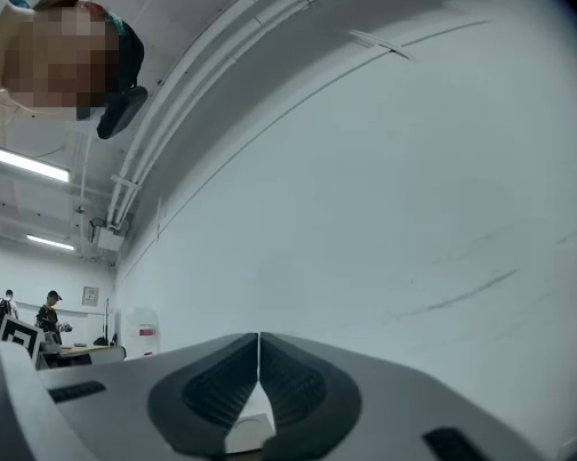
- the spot at pixel (320, 234) distance from viewpoint: 31.5 cm
- the spot at pixel (365, 195) depth from viewpoint: 27.7 cm
- depth reading for the spot at pixel (384, 312): 22.5 cm
- nearest pick (the spot at pixel (279, 328), the spot at pixel (263, 170)): the spot at pixel (279, 328)
- sensor-to-spot at pixel (345, 151) distance: 30.9 cm
- the spot at pixel (320, 234) ↔ the spot at pixel (345, 151) distance: 16.1 cm
- the spot at pixel (314, 277) depth (from camera): 30.4 cm
- distance from the spot at pixel (384, 312) to the spot at pixel (314, 277): 12.7 cm
